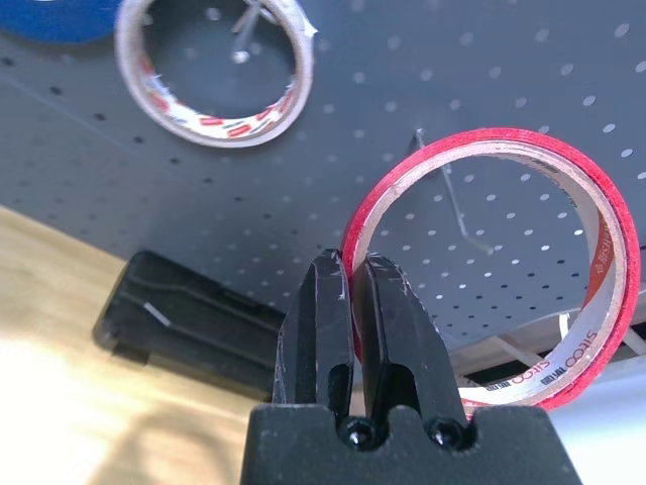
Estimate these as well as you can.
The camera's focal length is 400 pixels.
Q1. At what distance from the camera does the thin metal hook seen at [455, 211] appear? Round it. Write numbers in words.
A1. Eleven inches

Q2. Say the depth of point [245, 212]. Round it. Write numbers in words.
A2. Twelve inches

Q3. How far is the thin metal hook seen at [455, 211] from point [220, 218]? Round it. Write numbers in words.
A3. Seven inches

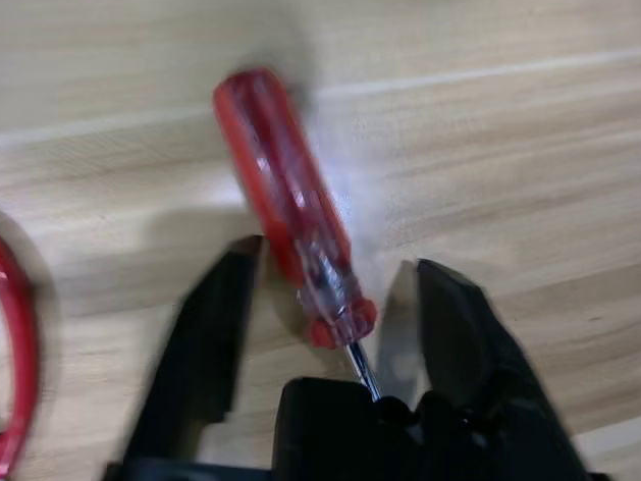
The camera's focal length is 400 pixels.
Q4. At what distance from the camera does point [84, 120] appear? Round it. Write numbers in words.
A4. Five inches

Q5. Say the depth of the screwdriver seen at [288, 188]. Round it. Write numbers in words.
A5. Four inches

Q6. How far is point [432, 34] from the screwdriver seen at [288, 188]? Round it. Write numbers in words.
A6. Three inches

